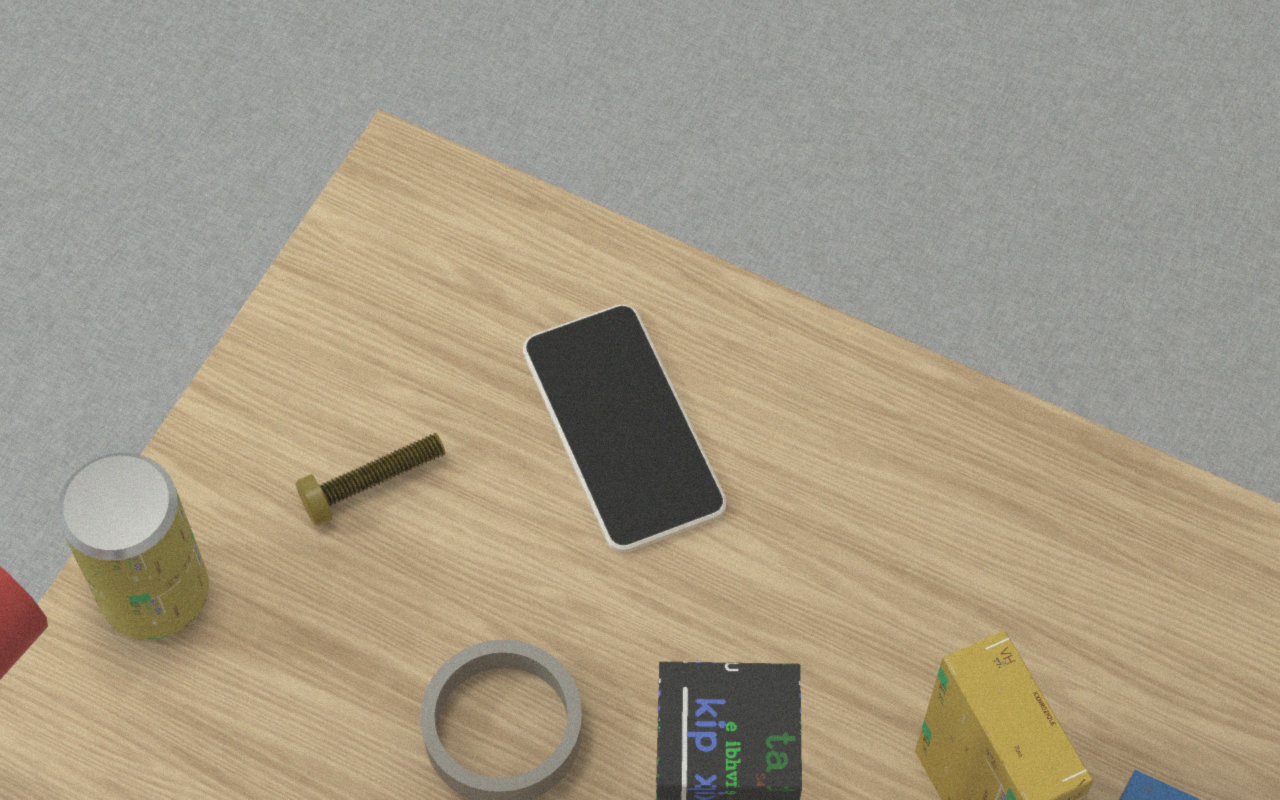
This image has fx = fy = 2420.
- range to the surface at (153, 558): 4 feet
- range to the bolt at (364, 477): 5 feet
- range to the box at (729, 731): 4 feet
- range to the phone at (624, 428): 5 feet
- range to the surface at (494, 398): 5 feet
